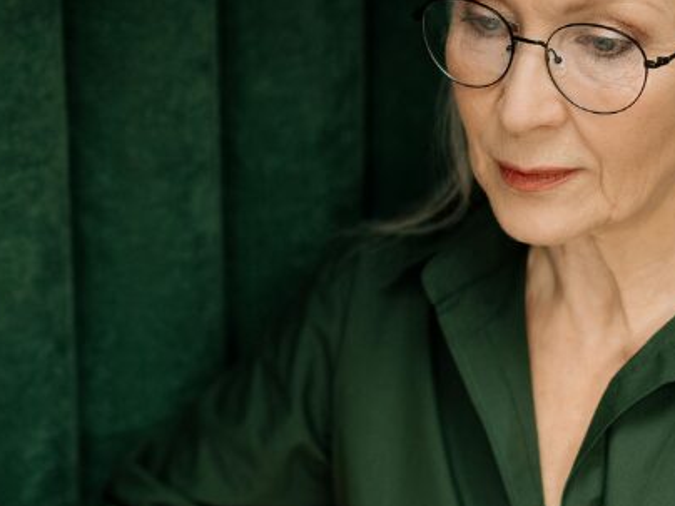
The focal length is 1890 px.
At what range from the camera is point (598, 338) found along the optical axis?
1.50 m

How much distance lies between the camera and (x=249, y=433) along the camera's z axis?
5.27 feet

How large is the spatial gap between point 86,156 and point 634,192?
0.50 meters

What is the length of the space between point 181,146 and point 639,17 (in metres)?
0.49

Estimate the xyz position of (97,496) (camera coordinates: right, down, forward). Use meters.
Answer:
(-0.22, 0.22, 1.72)

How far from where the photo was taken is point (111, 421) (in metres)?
1.70

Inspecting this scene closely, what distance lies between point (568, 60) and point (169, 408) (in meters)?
0.57

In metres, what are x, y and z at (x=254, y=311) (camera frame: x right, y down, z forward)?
(-0.08, 0.05, 1.75)

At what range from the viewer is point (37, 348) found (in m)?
1.62

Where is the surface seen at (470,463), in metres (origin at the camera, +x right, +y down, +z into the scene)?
(0.10, 0.17, 1.50)

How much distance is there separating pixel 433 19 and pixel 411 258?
0.26 m

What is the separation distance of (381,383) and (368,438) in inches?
1.8

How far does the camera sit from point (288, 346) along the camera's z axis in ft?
5.32

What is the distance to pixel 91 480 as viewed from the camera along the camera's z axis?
1.71m

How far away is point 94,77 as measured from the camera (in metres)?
1.60

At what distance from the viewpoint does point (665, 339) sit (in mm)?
1411

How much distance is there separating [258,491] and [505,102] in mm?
450

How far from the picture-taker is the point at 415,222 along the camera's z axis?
163cm
